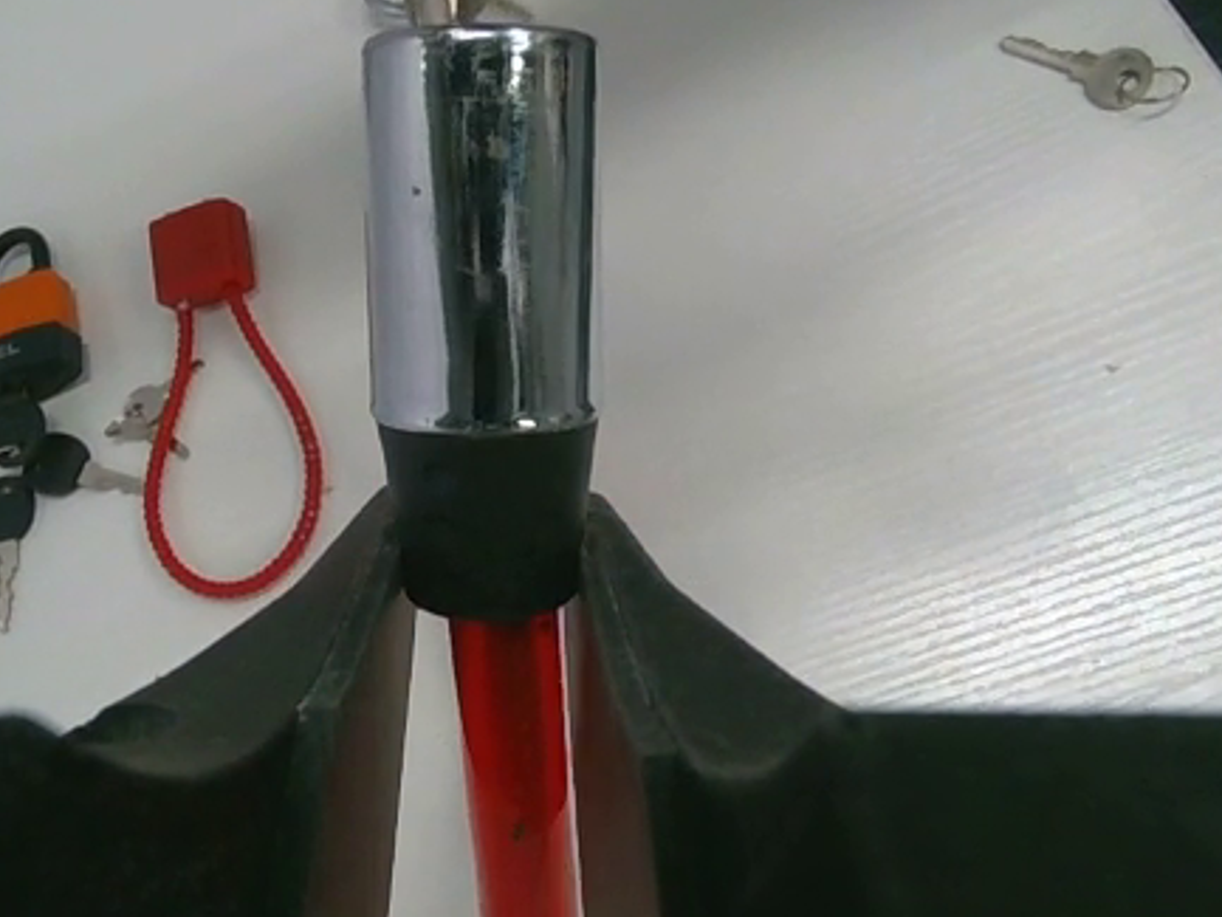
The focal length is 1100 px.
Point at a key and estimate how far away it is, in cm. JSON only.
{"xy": [4, 503], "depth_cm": 38.3}
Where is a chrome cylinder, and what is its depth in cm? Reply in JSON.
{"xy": [481, 114], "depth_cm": 10.3}
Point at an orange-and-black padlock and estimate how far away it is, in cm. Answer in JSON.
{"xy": [21, 325], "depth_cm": 38.7}
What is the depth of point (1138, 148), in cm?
31.0
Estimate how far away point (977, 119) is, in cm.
32.7
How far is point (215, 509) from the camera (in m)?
0.36
